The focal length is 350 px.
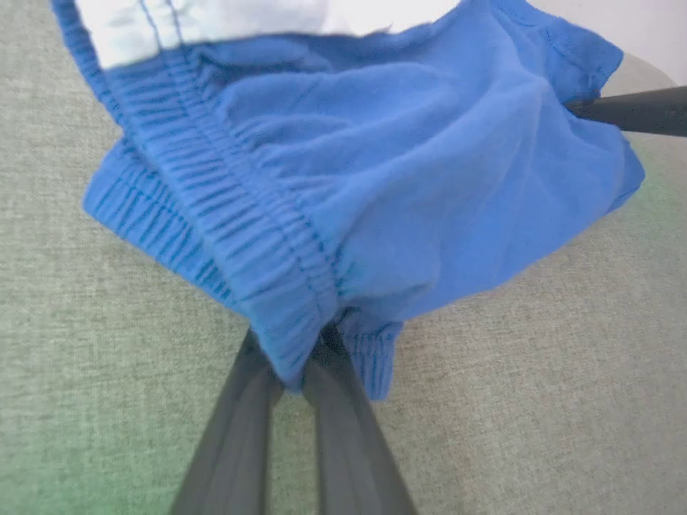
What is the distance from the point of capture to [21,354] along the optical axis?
7.8 centimetres

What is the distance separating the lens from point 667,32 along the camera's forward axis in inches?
22.11

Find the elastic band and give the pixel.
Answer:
(270,286)

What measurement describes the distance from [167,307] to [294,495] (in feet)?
0.216

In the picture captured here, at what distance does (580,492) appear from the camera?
140 millimetres

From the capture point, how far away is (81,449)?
7.7 cm

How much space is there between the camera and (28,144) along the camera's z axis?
9.9 cm

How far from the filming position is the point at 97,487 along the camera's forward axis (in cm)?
7.6

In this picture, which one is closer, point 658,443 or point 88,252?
point 88,252

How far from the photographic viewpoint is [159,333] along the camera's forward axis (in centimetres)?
9.5

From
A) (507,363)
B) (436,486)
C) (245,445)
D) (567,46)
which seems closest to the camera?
(245,445)

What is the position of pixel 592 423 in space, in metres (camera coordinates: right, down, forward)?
(0.106, 0.071, 0.154)

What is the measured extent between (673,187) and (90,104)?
0.394 meters

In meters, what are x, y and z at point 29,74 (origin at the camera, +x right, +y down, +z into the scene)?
(-0.109, -0.064, 0.110)

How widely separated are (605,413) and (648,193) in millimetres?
186

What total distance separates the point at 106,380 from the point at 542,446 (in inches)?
6.14

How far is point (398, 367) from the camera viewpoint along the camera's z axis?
0.124 metres

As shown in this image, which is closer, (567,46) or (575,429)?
(575,429)
